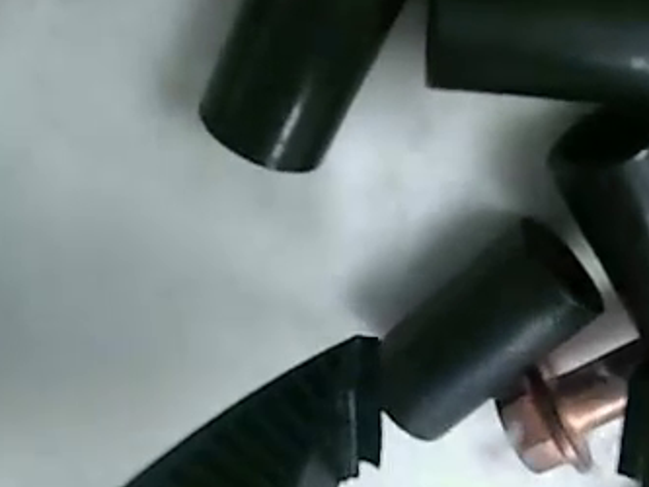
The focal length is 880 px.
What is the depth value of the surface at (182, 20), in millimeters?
115 millimeters
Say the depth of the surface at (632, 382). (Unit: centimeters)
12.5 centimeters
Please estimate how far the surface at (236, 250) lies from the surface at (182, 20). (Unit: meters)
0.034 meters
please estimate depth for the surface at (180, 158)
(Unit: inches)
4.9 inches
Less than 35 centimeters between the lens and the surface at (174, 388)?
yep
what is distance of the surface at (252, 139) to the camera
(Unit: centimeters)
10.5 centimeters
